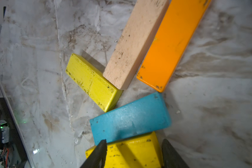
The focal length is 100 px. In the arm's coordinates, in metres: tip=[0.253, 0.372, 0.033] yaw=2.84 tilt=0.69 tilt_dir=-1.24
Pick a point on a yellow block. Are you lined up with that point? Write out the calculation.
Yellow block: pixel (132, 156)
Where the gripper would land if lowered vertically: (135, 145)
Gap right in the picture ≈ 0.000 m
Gap up in the picture ≈ -0.009 m
Picture right, in the arm's axes = (cos(yaw), sin(yaw)) = (cos(2.84), sin(2.84)) = (-0.955, 0.297)
Picture up, in the arm's axes = (-sin(yaw), cos(yaw)) = (-0.297, -0.955)
Move = gap right × picture right + gap up × picture up = 0.000 × (-0.955, 0.297) + (-0.009) × (-0.297, -0.955) = (0.003, 0.009) m
New position = tip + move = (0.253, 0.372) + (0.003, 0.009) = (0.256, 0.381) m
Distance to move = √(0.003² + 0.009²) = 0.009 m
Lined up (within 0.02 m)? 0.009 < 0.02, so yes
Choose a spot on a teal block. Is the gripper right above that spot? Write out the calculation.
Teal block: pixel (129, 118)
Where the gripper would land if lowered vertically: (135, 145)
Gap right in the picture ≈ -0.005 m
Gap up in the picture ≈ 0.023 m
Picture right, in the arm's axes = (cos(yaw), sin(yaw)) = (cos(2.84), sin(2.84)) = (-0.955, 0.297)
Picture up, in the arm's axes = (-sin(yaw), cos(yaw)) = (-0.297, -0.955)
Move = gap right × picture right + gap up × picture up = -0.005 × (-0.955, 0.297) + 0.023 × (-0.297, -0.955) = (-0.002, -0.023) m
New position = tip + move = (0.253, 0.372) + (-0.002, -0.023) = (0.251, 0.349) m
Distance to move = √((-0.002)² + (-0.023)²) = 0.023 m
Lined up (within 0.02 m)? 0.023 ≥ 0.02, so no
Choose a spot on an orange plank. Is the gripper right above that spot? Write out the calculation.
Orange plank: pixel (171, 43)
Where the gripper would land if lowered vertically: (135, 145)
Gap right in the picture ≈ 0.036 m
Gap up in the picture ≈ 0.084 m
Picture right, in the arm's axes = (cos(yaw), sin(yaw)) = (cos(2.84), sin(2.84)) = (-0.955, 0.297)
Picture up, in the arm's axes = (-sin(yaw), cos(yaw)) = (-0.297, -0.955)
Move = gap right × picture right + gap up × picture up = 0.036 × (-0.955, 0.297) + 0.084 × (-0.297, -0.955) = (-0.059, -0.070) m
New position = tip + move = (0.253, 0.372) + (-0.059, -0.070) = (0.194, 0.302) m
Distance to move = √((-0.059)² + (-0.070)²) = 0.092 m
Lined up (within 0.02 m)? 0.092 ≥ 0.02, so no
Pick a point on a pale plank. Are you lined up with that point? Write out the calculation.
Pale plank: pixel (132, 43)
Where the gripper would land if lowered vertically: (135, 145)
Gap right in the picture ≈ 0.000 m
Gap up in the picture ≈ 0.092 m
Picture right, in the arm's axes = (cos(yaw), sin(yaw)) = (cos(2.84), sin(2.84)) = (-0.955, 0.297)
Picture up, in the arm's axes = (-sin(yaw), cos(yaw)) = (-0.297, -0.955)
Move = gap right × picture right + gap up × picture up = 0.000 × (-0.955, 0.297) + 0.092 × (-0.297, -0.955) = (-0.027, -0.088) m
New position = tip + move = (0.253, 0.372) + (-0.027, -0.088) = (0.226, 0.284) m
Distance to move = √((-0.027)² + (-0.088)²) = 0.092 m
Lined up (within 0.02 m)? 0.092 ≥ 0.02, so no
